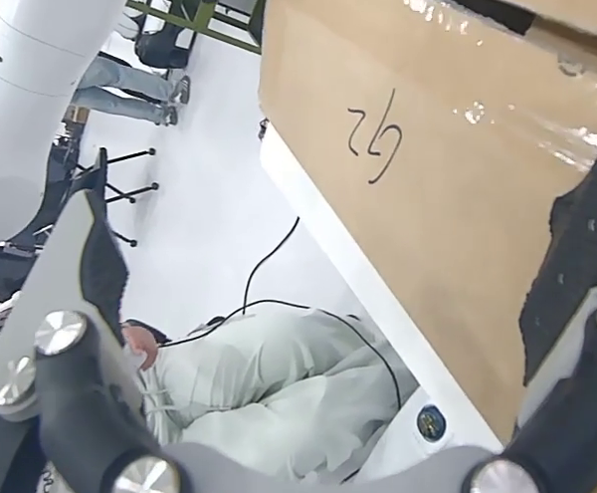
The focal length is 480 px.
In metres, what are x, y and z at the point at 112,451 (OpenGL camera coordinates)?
(-0.025, -0.027, -0.070)

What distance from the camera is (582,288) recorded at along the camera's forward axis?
82 mm

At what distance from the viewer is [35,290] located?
9.5 centimetres

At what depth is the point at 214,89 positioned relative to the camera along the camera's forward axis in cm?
283.3

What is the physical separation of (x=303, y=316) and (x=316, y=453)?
9.38 inches

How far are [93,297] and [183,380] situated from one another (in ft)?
3.185

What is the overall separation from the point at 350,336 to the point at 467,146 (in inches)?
31.76

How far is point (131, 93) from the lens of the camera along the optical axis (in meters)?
3.304

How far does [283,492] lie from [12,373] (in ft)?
0.164

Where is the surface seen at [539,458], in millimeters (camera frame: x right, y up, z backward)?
(32, -29, -66)

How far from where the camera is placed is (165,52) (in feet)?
9.996

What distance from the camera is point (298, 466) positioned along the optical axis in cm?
83.5

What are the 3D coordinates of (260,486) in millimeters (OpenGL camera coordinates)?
(-5, -30, -65)

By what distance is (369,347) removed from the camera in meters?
0.922

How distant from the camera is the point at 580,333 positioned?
75mm

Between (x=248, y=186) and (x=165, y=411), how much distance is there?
1387mm

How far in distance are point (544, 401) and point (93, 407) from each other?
0.067 metres

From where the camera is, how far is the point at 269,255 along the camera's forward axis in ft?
6.598
